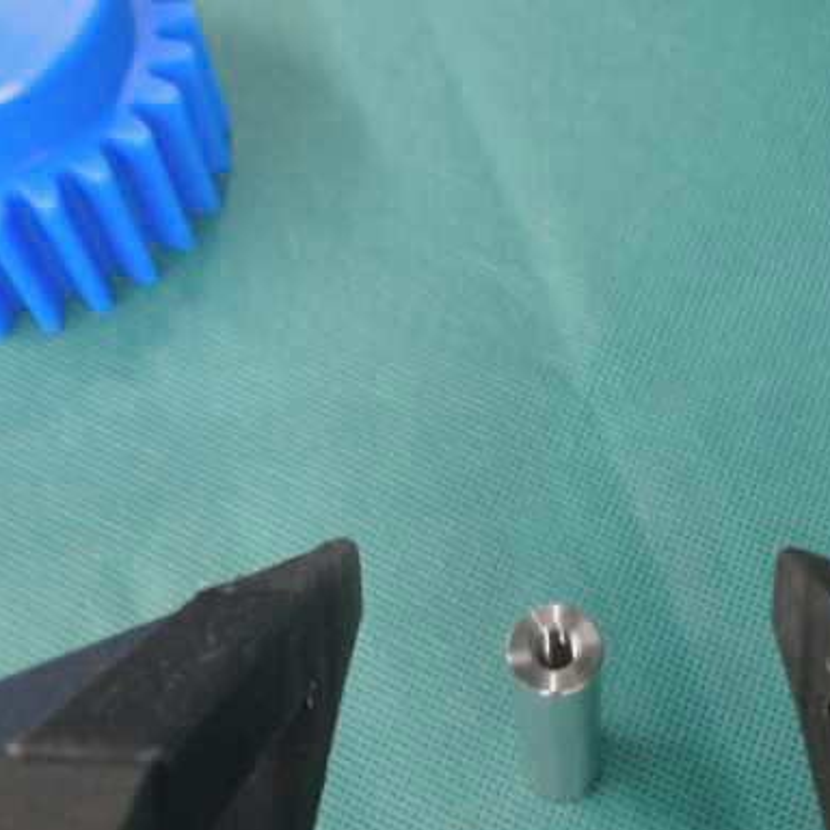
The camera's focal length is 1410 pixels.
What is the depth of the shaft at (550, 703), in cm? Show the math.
Physical size ≈ 1.1 cm
Edge pixels: (515, 703), (599, 703)
Size in pixels = 599 − 515 = 84 px
Distance from the camera = focal length × physical size ÷ size in pixels = 1410 × 1.1 ÷ 84 = 18.5 cm
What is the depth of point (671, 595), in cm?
22.5
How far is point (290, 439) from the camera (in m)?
0.239
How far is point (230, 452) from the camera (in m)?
0.238
